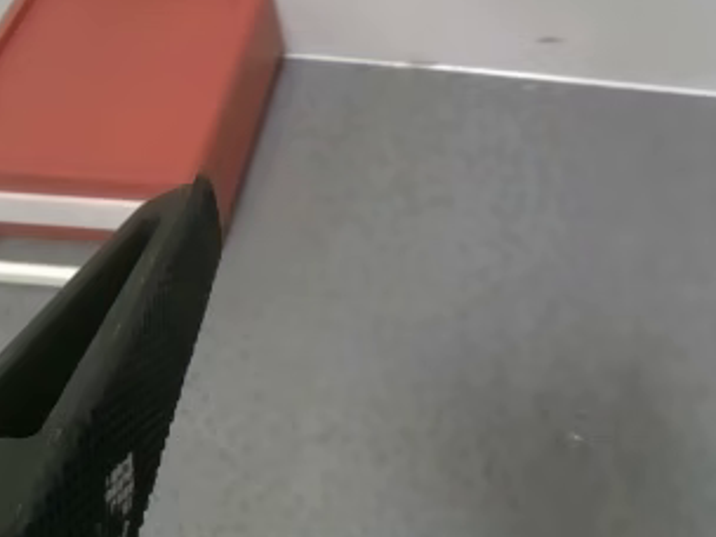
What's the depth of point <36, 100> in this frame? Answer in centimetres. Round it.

About 54 centimetres from the camera.

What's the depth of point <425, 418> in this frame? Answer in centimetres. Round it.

About 47 centimetres from the camera.

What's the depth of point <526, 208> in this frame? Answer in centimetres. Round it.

About 55 centimetres from the camera.

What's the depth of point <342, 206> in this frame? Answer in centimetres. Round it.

About 57 centimetres from the camera.

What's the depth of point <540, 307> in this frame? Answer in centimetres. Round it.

About 50 centimetres from the camera.

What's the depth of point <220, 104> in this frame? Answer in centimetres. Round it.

About 53 centimetres from the camera.

